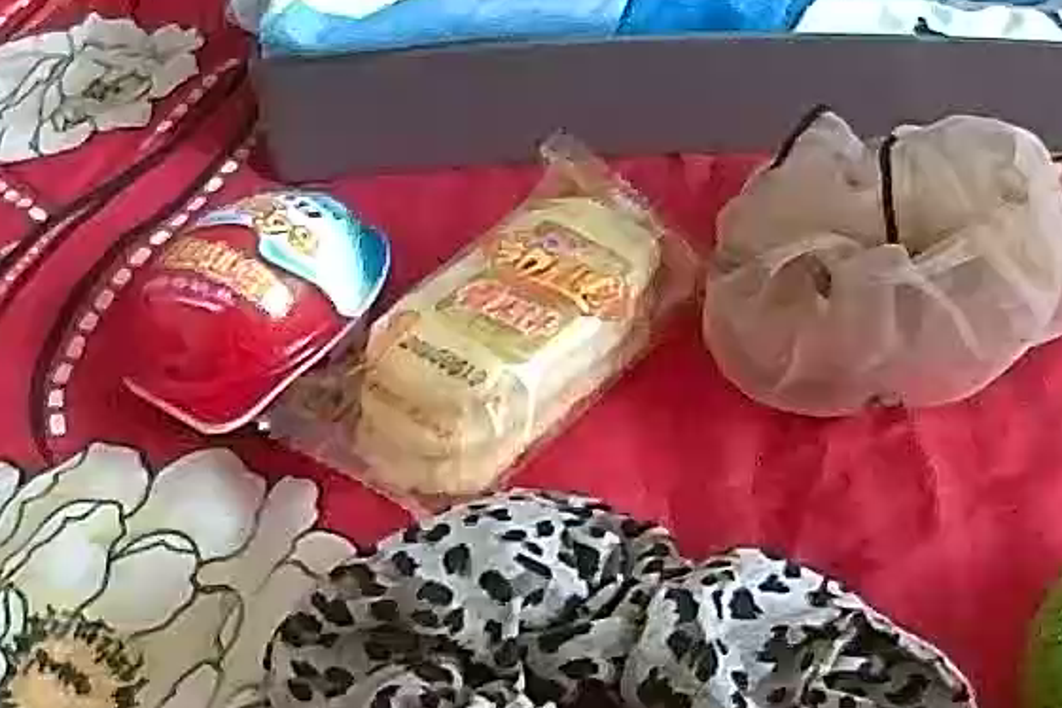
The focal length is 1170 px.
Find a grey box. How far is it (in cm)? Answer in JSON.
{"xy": [735, 99], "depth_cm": 29.8}
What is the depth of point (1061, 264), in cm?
21.0
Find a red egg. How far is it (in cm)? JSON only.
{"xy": [252, 326], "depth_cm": 23.3}
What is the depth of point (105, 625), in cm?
22.0
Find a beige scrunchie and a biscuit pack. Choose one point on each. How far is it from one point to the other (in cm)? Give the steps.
Beige scrunchie: pixel (905, 269), depth ~ 22.0 cm
Biscuit pack: pixel (508, 345), depth ~ 23.0 cm
Difference across the image ~ 8.2 cm
Depth difference = 23.0 - 22.0 = 1.0 cm
Straight-line distance = sqrt(difference across the image**2 + depth difference**2) = sqrt(8.2**2 + 1.0**2) = 8.3 cm
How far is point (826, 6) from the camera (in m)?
0.284
